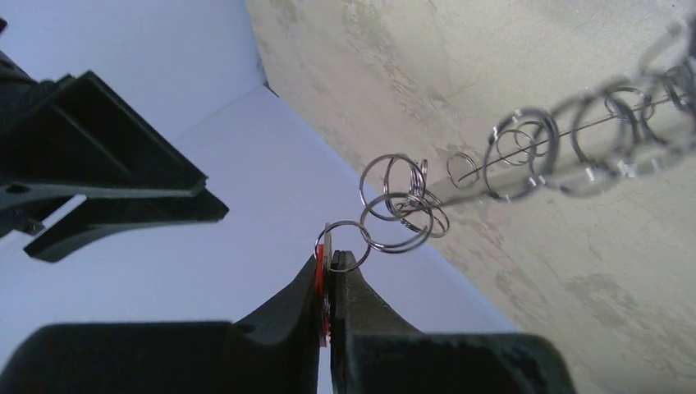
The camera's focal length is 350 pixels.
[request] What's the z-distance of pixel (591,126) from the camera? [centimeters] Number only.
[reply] 28.0
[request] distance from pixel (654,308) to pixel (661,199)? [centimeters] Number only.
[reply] 14.1
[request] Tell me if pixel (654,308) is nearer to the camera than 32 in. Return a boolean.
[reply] True
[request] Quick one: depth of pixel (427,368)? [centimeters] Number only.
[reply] 3.1
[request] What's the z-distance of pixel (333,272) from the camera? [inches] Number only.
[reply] 4.8
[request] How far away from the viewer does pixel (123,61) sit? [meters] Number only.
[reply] 0.641
